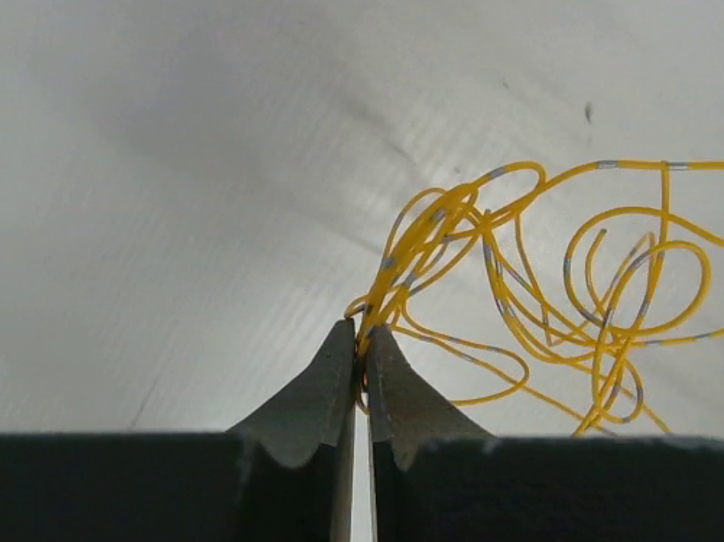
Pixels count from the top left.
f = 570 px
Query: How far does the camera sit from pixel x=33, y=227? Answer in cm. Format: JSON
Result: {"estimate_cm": 19.0}
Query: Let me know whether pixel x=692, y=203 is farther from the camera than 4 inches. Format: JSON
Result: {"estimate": true}
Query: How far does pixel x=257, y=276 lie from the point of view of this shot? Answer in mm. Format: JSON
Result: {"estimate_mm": 205}
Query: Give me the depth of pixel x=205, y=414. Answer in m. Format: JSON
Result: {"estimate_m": 0.223}
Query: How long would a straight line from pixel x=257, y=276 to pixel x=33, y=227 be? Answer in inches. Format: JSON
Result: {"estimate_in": 3.0}
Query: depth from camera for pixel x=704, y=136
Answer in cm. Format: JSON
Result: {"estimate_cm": 20.4}
